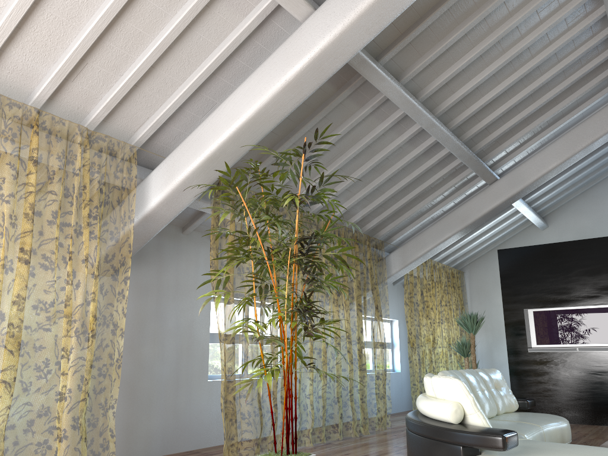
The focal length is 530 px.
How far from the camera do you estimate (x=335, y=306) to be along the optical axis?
14.2 m

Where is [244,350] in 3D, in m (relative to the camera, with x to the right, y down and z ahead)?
(-1.01, 2.08, 8.97)

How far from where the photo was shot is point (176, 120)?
14.4 feet

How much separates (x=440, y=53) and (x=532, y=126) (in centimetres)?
252

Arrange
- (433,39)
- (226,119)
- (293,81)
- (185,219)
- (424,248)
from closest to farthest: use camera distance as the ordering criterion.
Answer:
(293,81) < (226,119) < (433,39) < (185,219) < (424,248)

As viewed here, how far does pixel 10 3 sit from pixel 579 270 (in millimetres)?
7663

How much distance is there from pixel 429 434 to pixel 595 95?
5.54 metres

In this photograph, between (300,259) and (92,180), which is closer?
(300,259)

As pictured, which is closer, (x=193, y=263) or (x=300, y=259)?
(x=300, y=259)

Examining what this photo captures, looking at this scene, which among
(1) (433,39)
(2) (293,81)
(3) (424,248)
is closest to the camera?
(2) (293,81)

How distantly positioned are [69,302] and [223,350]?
5.26 m

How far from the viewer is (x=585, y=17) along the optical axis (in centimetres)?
532

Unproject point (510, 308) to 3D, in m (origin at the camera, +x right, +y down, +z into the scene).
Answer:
(3.21, 1.25, 8.20)

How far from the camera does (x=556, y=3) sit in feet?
16.3

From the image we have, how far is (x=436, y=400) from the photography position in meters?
3.29

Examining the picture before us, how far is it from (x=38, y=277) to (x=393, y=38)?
7364mm

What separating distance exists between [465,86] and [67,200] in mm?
7229

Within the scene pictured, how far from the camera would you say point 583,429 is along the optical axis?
6.82m

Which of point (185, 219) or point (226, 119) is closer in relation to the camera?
point (226, 119)

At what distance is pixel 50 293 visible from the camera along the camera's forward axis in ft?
29.2

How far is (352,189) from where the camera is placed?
21.0 feet

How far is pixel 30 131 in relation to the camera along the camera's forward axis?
9.41m

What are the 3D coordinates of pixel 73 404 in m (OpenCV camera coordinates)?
(-3.49, 2.67, 7.96)
